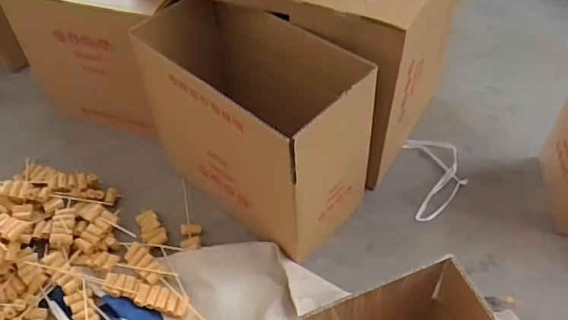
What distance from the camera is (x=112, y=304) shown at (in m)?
0.855

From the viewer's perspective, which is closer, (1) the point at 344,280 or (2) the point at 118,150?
(1) the point at 344,280

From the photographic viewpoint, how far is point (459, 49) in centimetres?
133.3

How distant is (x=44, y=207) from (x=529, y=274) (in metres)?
0.884

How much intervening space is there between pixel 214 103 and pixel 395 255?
403mm

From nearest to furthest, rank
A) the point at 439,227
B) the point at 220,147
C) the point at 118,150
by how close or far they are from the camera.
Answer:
the point at 220,147 < the point at 439,227 < the point at 118,150

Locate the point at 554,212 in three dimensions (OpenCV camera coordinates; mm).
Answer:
(465, 91, 917)

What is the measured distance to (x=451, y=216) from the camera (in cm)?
95.8

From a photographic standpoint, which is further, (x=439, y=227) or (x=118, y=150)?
(x=118, y=150)

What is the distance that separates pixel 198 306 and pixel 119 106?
1.491ft

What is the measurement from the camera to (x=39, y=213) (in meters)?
0.968

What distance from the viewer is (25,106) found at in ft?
4.298

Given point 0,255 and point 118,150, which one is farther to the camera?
point 118,150

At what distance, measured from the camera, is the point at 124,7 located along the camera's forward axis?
2.996 feet

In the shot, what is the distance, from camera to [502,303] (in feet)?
2.614

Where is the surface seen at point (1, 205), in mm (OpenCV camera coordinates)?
(-543, 87, 963)

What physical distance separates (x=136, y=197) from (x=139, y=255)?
15.2cm

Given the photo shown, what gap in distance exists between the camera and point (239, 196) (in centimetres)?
90.2

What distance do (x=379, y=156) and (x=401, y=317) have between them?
37.2 cm

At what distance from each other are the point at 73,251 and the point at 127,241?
0.096 metres

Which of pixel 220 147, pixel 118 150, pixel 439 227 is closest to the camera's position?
pixel 220 147

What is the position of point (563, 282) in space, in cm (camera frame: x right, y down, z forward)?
(46.8, 20.6, 89.0)

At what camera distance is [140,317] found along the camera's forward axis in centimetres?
85.6
